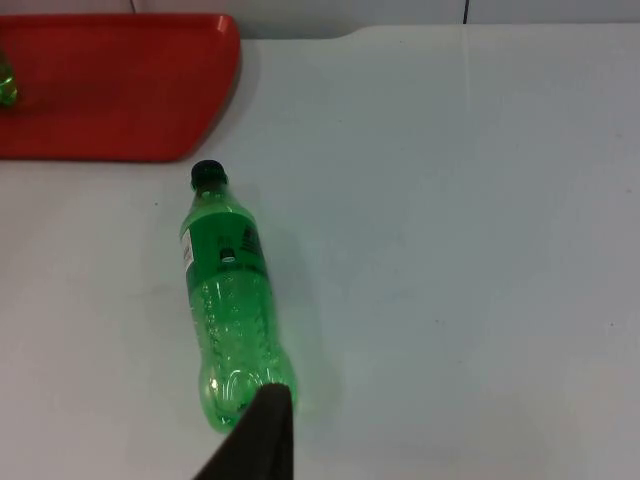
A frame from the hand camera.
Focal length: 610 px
[request] Does pixel (399,80) lie farther from the camera than pixel (417,446)? Return a boolean.
[reply] true
[request] Does pixel (121,289) lie farther from the camera than pixel (199,451)? Return a boolean.
[reply] true
[request] How far from the camera would you say pixel (386,305) is?
[reply] I'd estimate 47 cm.
[request] From this vantage point, how far off is pixel (443,281)?
[reply] About 48 cm.
[request] How far is it from pixel (152,369) over to pixel (386,305)?
[reply] 18 cm or so.
